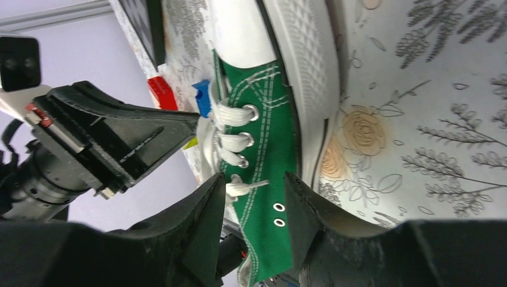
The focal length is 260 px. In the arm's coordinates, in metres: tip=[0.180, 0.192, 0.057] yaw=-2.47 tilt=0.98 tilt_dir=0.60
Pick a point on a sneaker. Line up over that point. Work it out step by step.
Sneaker: pixel (263, 131)
Spot straight below the gripper: (270, 169)
Gap right in the picture ≈ -0.009 m
Gap up in the picture ≈ 0.024 m
Picture right, in the arm's axes = (cos(yaw), sin(yaw)) = (cos(-2.47), sin(-2.47)) = (-0.783, -0.622)
Picture up, in the arm's axes = (-sin(yaw), cos(yaw)) = (0.622, -0.783)
Move = gap right · picture right + gap up · picture up = -0.009 · (-0.783, -0.622) + 0.024 · (0.622, -0.783) = (0.022, -0.013) m
Goal = tip + move = (0.180, 0.192) + (0.022, -0.013) = (0.202, 0.179) m
Distance to move = √(0.022² + (-0.013)²) = 0.026 m
Lined up before moving (within 0.02 m)? 0.026 ≥ 0.02, so no
